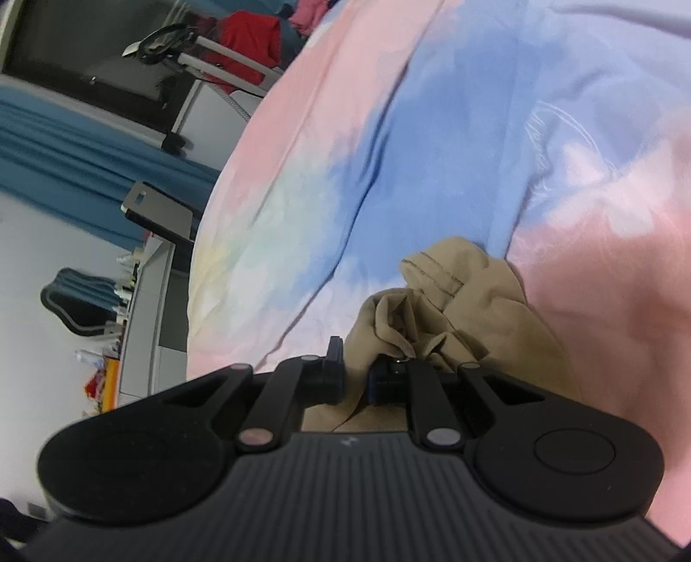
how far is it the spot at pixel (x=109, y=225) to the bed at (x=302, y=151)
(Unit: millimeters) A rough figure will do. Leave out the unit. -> 1849
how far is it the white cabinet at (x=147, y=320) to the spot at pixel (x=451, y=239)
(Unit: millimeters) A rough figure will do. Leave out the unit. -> 1369
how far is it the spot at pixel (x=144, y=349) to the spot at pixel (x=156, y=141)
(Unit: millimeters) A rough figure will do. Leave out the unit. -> 1069
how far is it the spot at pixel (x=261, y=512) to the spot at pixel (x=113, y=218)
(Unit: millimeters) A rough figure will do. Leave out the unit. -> 2064
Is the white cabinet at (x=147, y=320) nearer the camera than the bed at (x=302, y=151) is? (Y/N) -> N
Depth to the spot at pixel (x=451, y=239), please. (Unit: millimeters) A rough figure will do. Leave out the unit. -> 144
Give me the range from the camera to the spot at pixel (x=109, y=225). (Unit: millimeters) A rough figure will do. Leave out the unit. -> 1531
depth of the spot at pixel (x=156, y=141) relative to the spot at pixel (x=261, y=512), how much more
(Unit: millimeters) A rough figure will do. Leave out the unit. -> 1344
